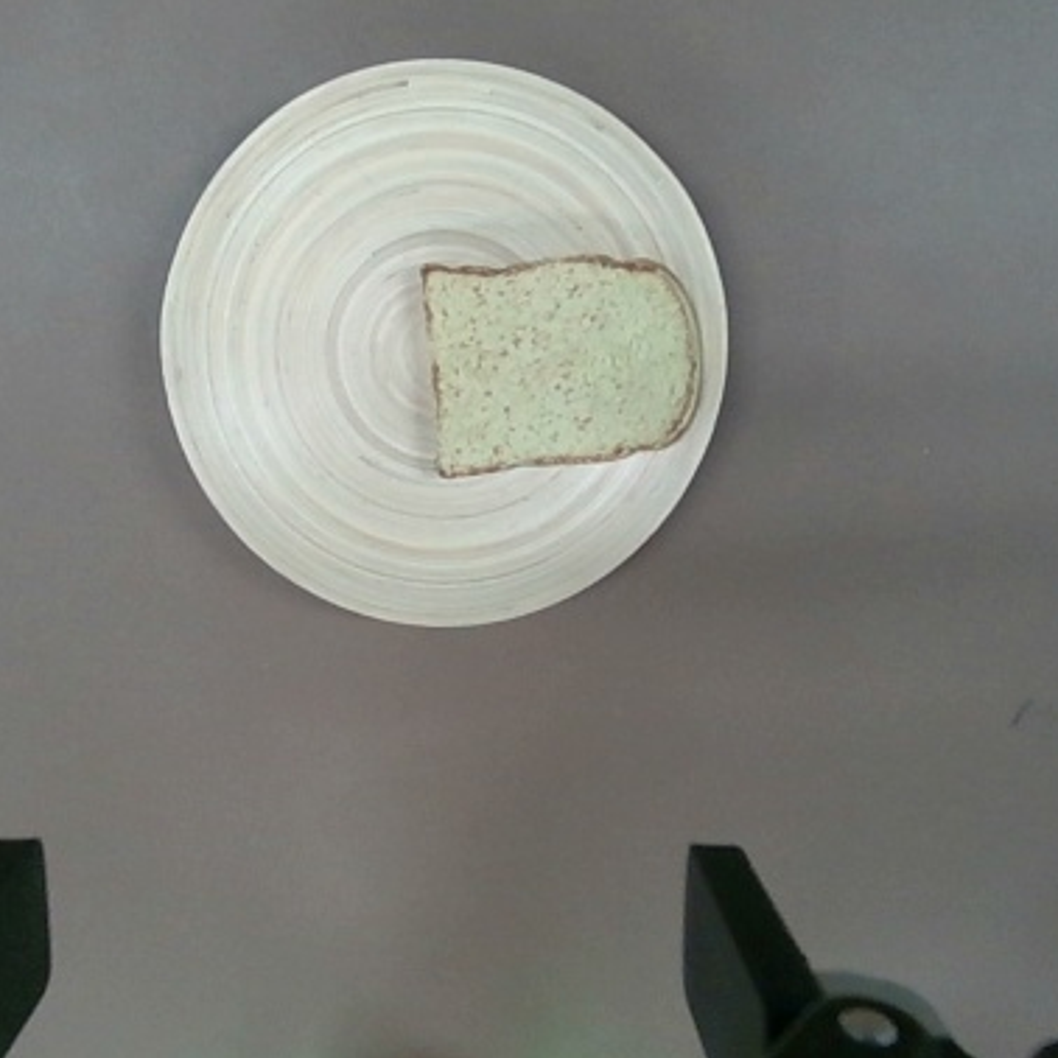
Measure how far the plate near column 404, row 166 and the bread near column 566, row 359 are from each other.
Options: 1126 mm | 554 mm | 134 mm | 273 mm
134 mm
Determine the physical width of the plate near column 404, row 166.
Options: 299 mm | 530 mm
299 mm
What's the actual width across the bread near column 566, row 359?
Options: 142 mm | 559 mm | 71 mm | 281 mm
142 mm
